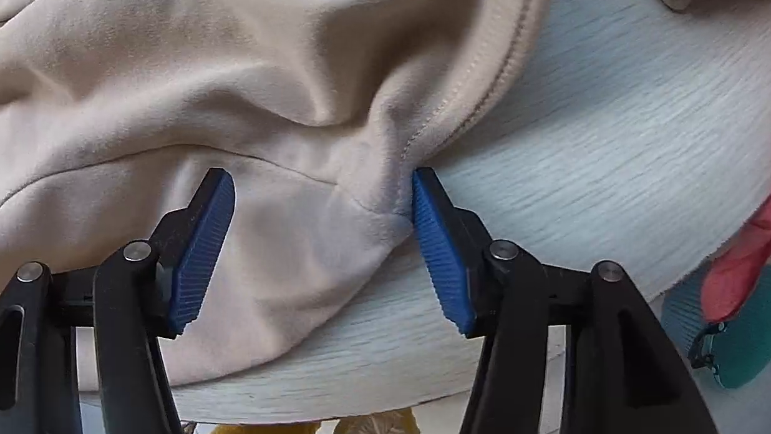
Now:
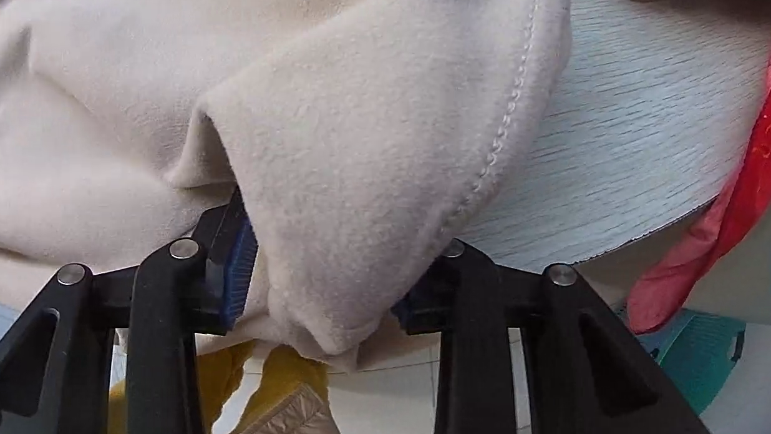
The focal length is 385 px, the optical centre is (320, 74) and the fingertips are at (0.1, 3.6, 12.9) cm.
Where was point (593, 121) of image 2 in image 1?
[666, 154]
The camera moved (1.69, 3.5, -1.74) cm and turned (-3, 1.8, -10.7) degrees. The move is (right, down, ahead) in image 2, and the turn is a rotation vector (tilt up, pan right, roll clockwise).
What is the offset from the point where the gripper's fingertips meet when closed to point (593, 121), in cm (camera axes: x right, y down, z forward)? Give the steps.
In image 1: (666, 154)
Lens distortion: too large to triangulate
Estimated depth: about 13.7 cm
Right of the camera: about 12.0 cm
Down from the camera: about 2.1 cm
From the fingertips = (right, down, depth) - fingertips = (12.0, 2.1, 13.7) - (0.1, 3.6, 12.9) = (11.9, -1.5, 0.8) cm
Is that point where the fingertips would close? no
